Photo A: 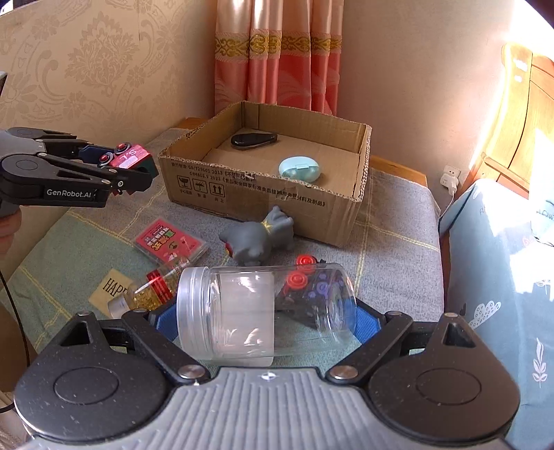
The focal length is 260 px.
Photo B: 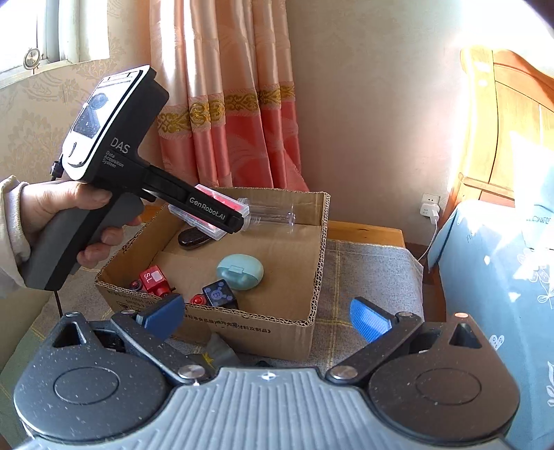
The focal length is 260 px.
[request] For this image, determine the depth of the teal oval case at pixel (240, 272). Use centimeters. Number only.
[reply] 31.1
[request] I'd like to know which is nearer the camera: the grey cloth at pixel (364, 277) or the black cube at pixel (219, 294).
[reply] black cube
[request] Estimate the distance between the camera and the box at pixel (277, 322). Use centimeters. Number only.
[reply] 20.7
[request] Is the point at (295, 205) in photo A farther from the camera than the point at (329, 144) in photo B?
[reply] no
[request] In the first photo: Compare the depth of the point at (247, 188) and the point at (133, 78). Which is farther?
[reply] point at (133, 78)
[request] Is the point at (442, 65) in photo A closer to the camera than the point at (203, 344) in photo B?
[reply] no
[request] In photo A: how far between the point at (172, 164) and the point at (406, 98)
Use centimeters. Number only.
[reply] 101.5
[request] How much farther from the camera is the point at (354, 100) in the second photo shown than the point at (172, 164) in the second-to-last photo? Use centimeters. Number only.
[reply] 56.1
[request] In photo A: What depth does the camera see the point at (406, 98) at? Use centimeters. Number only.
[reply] 85.0
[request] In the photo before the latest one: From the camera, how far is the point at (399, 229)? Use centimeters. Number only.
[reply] 34.0
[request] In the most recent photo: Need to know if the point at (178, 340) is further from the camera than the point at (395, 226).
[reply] no
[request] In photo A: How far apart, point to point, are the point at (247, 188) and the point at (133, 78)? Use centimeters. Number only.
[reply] 35.9
